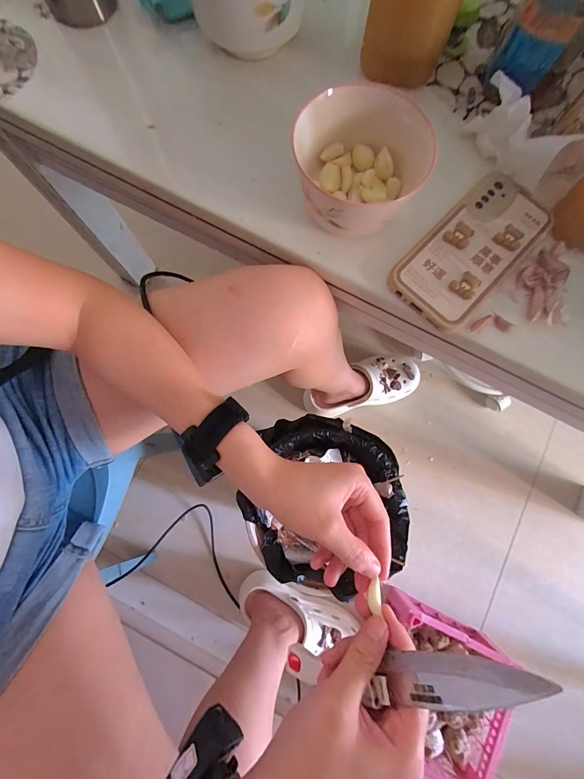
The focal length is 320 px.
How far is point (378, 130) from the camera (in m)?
0.242
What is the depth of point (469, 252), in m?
0.287
